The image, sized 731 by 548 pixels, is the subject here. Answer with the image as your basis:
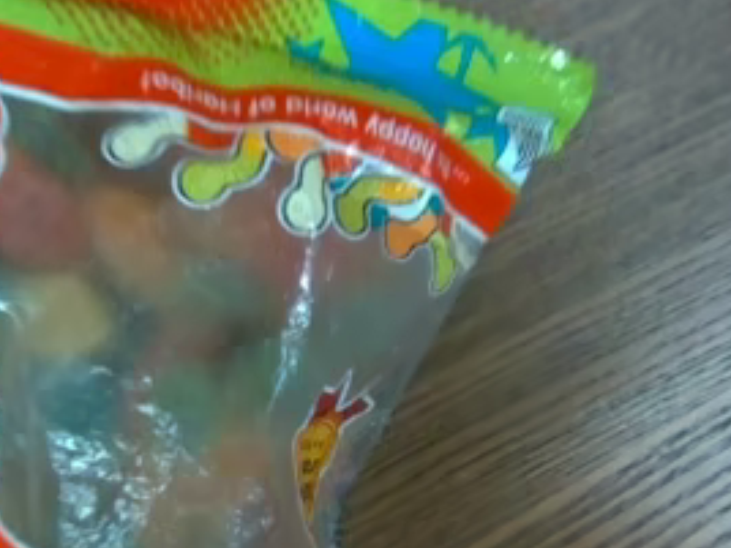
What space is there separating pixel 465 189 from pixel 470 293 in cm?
2.0

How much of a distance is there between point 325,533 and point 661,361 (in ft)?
0.248

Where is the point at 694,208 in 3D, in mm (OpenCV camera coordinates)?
(61, -12, 187)

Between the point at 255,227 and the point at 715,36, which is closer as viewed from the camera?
the point at 255,227

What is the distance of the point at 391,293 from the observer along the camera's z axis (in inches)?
6.25

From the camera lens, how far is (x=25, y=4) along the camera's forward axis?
0.430 feet

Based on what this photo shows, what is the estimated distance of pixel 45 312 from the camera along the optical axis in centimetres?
13.6

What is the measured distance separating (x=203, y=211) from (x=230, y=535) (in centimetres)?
5.6

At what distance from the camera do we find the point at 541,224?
17.5 cm

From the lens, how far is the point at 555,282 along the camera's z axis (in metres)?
0.177

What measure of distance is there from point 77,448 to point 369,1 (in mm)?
90

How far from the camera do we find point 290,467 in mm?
153

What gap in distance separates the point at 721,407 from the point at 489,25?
0.090 meters

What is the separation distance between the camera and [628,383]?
0.186 m

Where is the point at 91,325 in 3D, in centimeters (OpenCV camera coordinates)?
(-4.4, 0.8, 13.9)

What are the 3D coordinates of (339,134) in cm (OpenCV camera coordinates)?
(-0.5, -2.3, 15.1)

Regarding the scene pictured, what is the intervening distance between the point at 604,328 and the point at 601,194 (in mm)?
26

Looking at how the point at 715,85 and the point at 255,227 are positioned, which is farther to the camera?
the point at 715,85

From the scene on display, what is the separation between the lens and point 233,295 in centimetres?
14.7

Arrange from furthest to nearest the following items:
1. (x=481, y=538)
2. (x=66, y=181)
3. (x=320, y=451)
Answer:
(x=481, y=538) > (x=320, y=451) > (x=66, y=181)

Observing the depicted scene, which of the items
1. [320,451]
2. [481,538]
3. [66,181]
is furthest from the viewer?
[481,538]

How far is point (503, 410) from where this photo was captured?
0.176 meters
